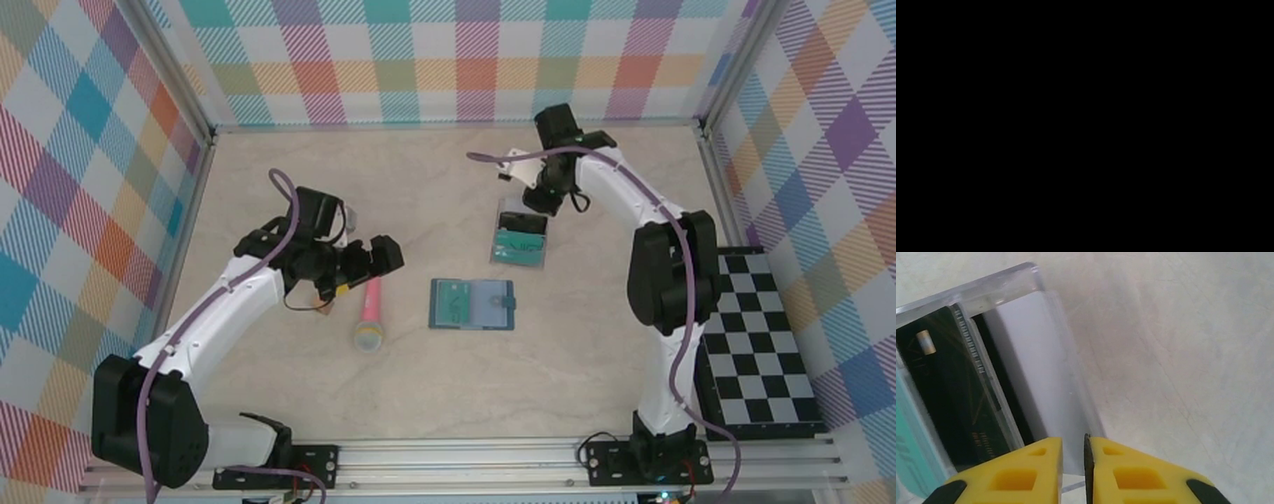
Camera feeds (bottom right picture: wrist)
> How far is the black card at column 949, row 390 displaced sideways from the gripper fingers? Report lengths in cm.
Should be 5.5 cm to the left.
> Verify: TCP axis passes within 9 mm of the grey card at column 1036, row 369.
no
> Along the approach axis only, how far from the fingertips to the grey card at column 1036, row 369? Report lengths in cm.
About 3.5 cm.
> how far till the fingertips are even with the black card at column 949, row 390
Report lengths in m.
0.032 m.
